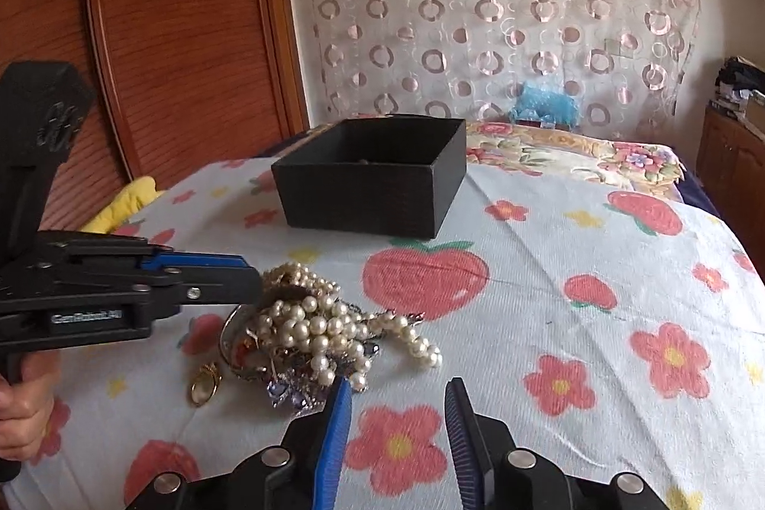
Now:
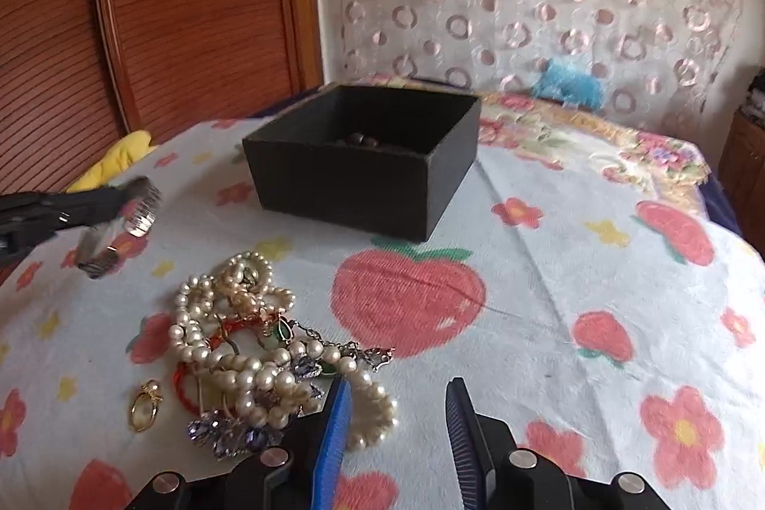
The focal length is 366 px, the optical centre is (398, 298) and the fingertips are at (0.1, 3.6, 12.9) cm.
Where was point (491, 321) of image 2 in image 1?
[496, 289]
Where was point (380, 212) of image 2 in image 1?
[394, 217]
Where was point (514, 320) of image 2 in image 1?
[515, 287]
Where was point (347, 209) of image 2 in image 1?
[366, 217]
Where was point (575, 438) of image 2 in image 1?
[579, 365]
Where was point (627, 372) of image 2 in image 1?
[614, 315]
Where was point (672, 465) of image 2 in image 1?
[668, 381]
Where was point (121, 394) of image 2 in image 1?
[177, 381]
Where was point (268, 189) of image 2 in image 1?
[294, 208]
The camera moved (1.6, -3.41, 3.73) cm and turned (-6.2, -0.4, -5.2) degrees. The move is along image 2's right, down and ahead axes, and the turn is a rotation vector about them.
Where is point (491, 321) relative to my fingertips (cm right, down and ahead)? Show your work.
In image 1: (496, 289)
Lens distortion: small
Corrected for the turn = (496, 289) rotated by (6.2, 0.4, 5.2) degrees = (502, 258)
Parallax in y = 258 − 321 = -63 px
Pixels from centre = 258 − 298 = -40 px
Depth = (focal length × move down − pixels from centre × move ahead) ÷ parallax = (366 × (-3.41) − (-40) × 3.73) ÷ (-63) = (-1248.06 − (-149.2)) ÷ (-63) = -1098.86 ÷ (-63) = 17.4 cm
Right of the camera ≈ 4.6 cm
Down from the camera ≈ 1.1 cm
Offset = (right, down, depth) − fingertips = (4.6, 1.1, 17.4) − (0.1, 3.6, 12.9) = (4.5, -2.5, 4.5) cm
Between the fingers? no
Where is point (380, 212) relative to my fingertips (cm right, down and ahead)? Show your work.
In image 1: (394, 217)
Lens distortion: small
Corrected for the turn = (394, 217) rotated by (6.2, 0.4, 5.2) degrees = (406, 174)
Parallax in y = 174 − 212 = -38 px
Pixels from centre = 174 − 298 = -124 px
Depth = (focal length × move down − pixels from centre × move ahead) ÷ parallax = (366 × (-3.41) − (-124) × 3.73) ÷ (-38) = (-1248.06 − (-462.52)) ÷ (-38) = -785.54 ÷ (-38) = 20.7 cm
Right of the camera = (x − centre x) × depth ÷ focal length = (380 − 398) × 20.7 ÷ 366 = -1.0 cm
Down from the camera = (y − centre y) × depth ÷ focal length = (212 − 298) × 20.7 ÷ 366 = -4.9 cm
Offset = (right, down, depth) − fingertips = (-1.0, -4.9, 20.7) − (0.1, 3.6, 12.9) = (-1.1, -8.5, 7.8) cm
Between the fingers? no
